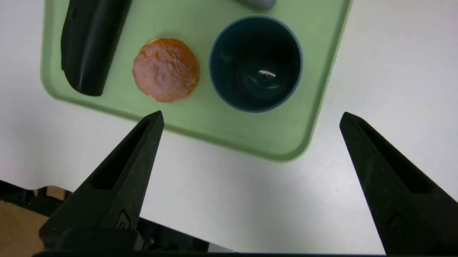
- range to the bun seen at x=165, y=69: 0.238m
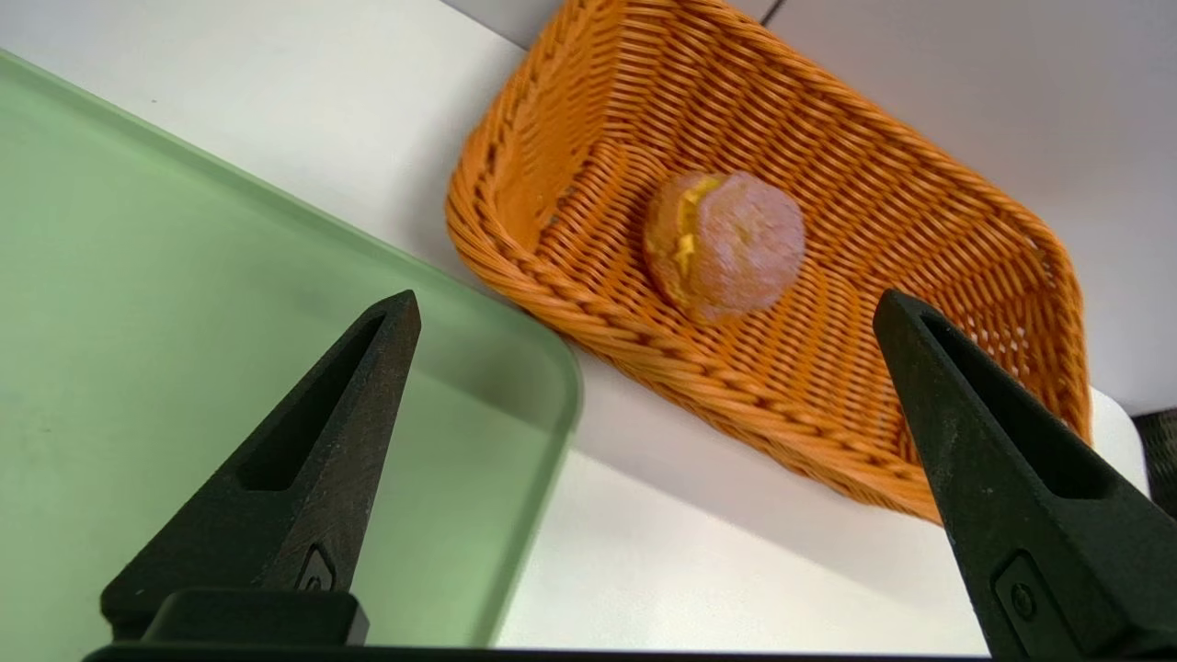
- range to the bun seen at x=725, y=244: 0.261m
